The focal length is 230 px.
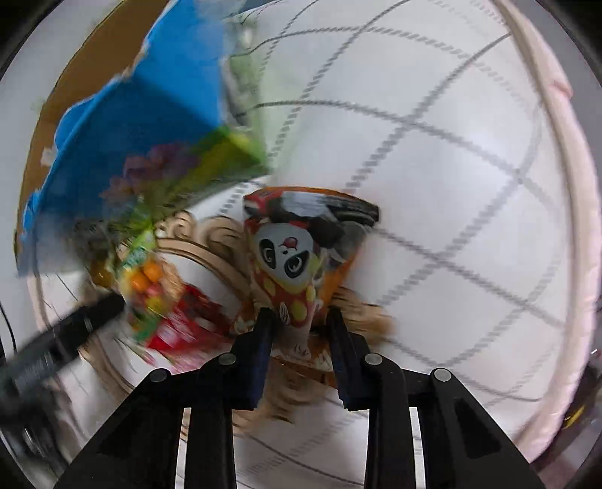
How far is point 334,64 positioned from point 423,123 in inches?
2.28

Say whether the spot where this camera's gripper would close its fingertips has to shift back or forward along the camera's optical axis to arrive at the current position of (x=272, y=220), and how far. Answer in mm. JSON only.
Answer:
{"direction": "back", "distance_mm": 29}

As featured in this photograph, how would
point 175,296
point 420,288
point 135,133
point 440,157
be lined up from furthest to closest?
point 175,296 > point 420,288 > point 440,157 > point 135,133

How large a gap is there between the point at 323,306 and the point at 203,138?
0.301 feet

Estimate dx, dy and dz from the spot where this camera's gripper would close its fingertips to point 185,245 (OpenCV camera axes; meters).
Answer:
(-0.088, -0.043, 0.034)

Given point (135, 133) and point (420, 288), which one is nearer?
point (135, 133)

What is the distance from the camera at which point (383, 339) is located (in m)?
0.116

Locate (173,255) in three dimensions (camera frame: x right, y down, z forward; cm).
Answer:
(-10.0, 0.0, 16.7)

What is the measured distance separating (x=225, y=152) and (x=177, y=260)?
10.3 centimetres

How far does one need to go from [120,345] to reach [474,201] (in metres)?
0.306

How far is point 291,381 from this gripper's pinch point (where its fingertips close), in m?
0.044

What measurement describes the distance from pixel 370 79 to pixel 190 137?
0.089 meters

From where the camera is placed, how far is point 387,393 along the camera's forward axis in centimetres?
5.4

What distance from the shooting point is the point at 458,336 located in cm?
9.8

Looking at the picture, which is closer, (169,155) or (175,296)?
(169,155)

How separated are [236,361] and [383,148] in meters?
0.108

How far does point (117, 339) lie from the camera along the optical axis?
179 mm

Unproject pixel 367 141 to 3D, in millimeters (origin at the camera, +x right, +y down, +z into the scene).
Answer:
(32, -54, 99)

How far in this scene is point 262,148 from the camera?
124mm

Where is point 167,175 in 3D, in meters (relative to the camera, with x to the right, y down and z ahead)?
(-0.069, -0.041, 0.103)

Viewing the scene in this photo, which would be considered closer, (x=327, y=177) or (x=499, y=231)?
(x=499, y=231)

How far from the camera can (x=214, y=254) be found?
15.4 centimetres

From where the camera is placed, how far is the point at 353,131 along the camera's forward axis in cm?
10.1

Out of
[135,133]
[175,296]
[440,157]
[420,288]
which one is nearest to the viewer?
[135,133]

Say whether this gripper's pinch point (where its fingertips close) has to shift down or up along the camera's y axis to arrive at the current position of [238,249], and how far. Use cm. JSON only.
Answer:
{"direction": "up", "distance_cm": 4.0}

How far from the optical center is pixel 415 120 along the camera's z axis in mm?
85

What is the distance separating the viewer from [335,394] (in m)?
0.124
